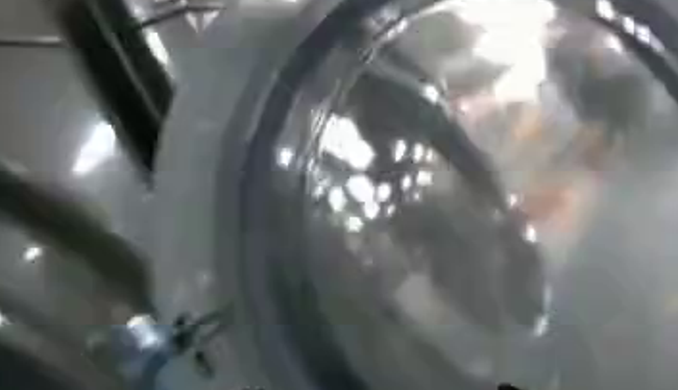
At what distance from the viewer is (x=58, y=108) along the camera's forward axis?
1.596 feet

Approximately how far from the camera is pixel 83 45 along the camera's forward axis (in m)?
0.65

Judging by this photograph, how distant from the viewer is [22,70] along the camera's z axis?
1.567 ft

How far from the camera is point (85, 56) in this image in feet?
2.13

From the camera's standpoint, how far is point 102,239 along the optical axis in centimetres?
44.3

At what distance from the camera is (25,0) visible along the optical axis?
0.52 metres

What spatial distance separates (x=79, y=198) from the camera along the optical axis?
17.86 inches

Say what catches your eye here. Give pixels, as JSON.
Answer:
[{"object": "glass door", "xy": [513, 221]}]
